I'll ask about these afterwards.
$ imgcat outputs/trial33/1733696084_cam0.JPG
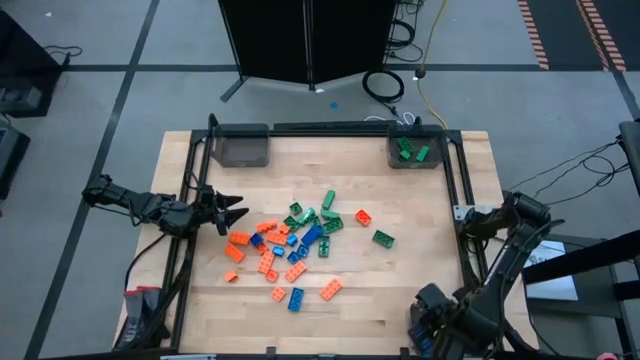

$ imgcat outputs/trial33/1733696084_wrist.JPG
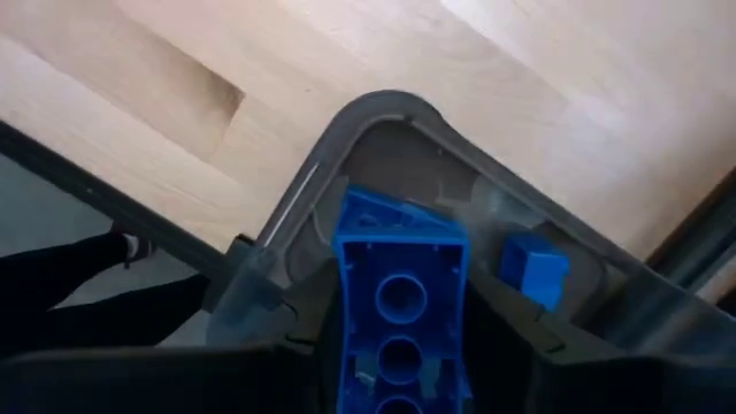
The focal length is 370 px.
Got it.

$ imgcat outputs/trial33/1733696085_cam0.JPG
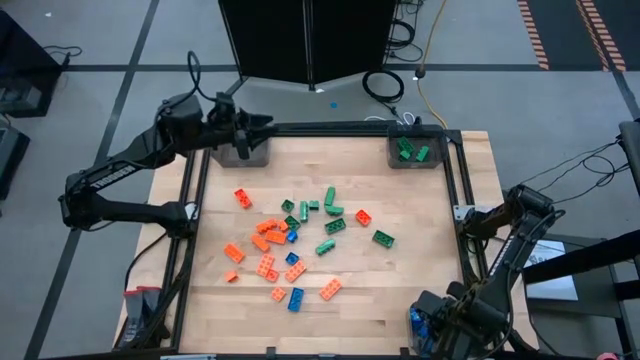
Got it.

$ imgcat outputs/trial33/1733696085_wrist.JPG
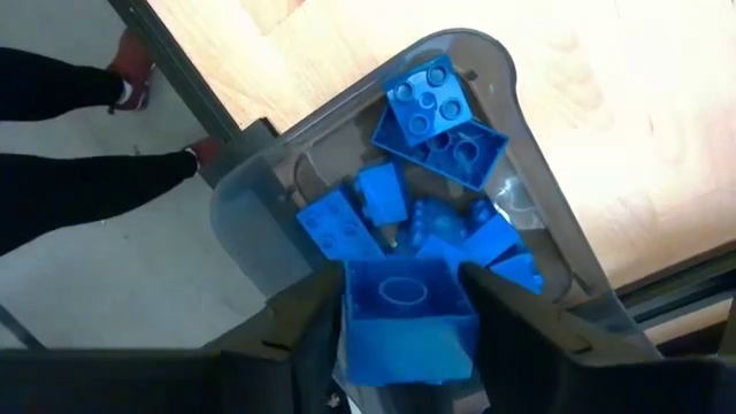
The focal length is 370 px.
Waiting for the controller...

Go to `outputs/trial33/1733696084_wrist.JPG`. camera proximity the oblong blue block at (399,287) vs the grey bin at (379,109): The oblong blue block
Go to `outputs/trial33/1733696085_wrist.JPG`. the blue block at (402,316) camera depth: 9 cm
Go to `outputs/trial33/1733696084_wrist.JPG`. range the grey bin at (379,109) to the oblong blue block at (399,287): 13 cm
